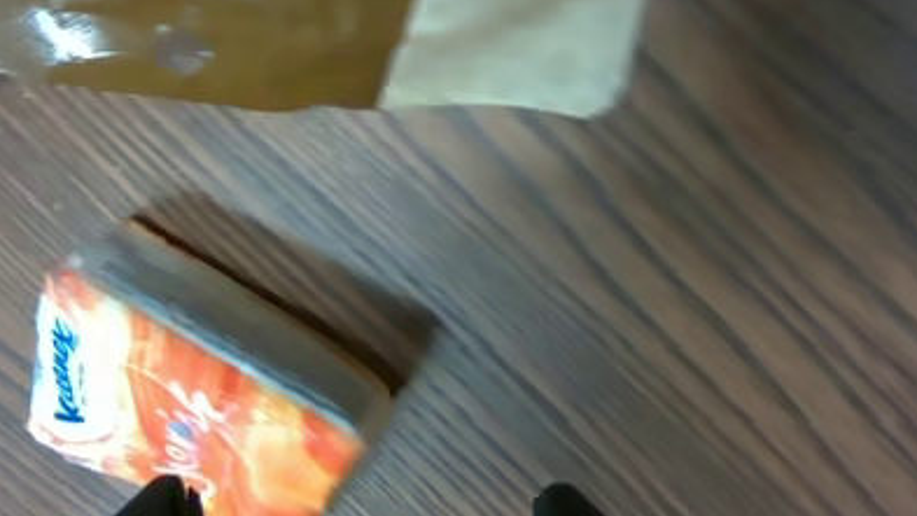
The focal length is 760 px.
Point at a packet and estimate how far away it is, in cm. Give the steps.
Pixel: (194, 388)
Edge pixels: (40, 297), (335, 489)
Apparent size = sqrt((335 - 40)^2 + (489 - 297)^2) = 352 px
True size: about 7.3 cm
Depth = focal length * true size / apparent size = 760 * 7.3 / 352 = 15.8 cm
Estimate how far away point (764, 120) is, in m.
0.126
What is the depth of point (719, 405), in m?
0.145
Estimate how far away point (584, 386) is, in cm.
15.3
